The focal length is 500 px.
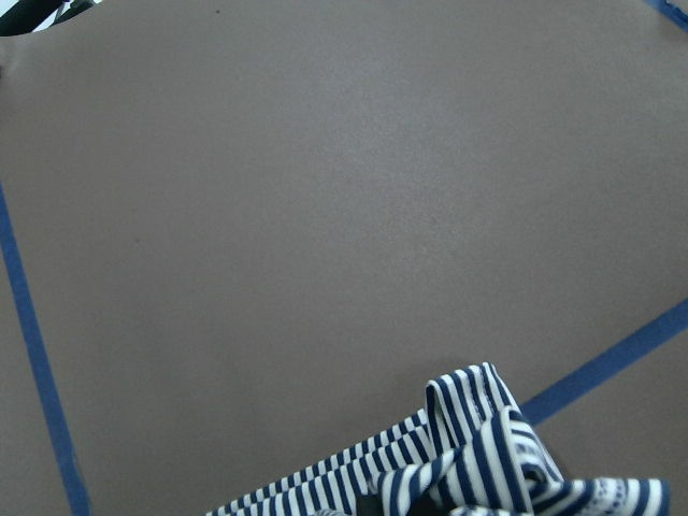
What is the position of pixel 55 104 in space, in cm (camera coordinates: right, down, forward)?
(-20.3, -10.6, 34.6)

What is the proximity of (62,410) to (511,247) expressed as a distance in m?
0.241

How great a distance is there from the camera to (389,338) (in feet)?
0.774

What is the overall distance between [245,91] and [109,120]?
95mm

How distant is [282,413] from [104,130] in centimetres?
22.3

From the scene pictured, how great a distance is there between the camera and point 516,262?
239 millimetres

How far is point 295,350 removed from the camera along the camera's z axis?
243 millimetres

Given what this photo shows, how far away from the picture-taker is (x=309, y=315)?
0.249m

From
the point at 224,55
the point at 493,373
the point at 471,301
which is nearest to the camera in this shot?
the point at 493,373

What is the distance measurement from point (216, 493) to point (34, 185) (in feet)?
0.754

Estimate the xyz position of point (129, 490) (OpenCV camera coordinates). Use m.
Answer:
(-0.101, 0.110, 0.232)

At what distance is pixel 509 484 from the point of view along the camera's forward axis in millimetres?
151

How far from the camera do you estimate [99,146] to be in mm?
322

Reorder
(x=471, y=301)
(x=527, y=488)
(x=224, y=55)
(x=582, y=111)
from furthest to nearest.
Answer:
(x=224, y=55)
(x=582, y=111)
(x=471, y=301)
(x=527, y=488)

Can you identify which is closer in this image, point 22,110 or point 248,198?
point 248,198

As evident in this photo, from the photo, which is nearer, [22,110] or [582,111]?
[582,111]

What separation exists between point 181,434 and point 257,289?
0.079m

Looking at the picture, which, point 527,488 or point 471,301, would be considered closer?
point 527,488

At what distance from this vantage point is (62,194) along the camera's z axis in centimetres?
31.2

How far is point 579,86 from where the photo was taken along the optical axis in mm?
271

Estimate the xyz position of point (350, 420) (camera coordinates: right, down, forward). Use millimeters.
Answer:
(3, 74, 225)

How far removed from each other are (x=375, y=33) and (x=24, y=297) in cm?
26.4

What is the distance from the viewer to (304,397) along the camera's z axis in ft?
0.764
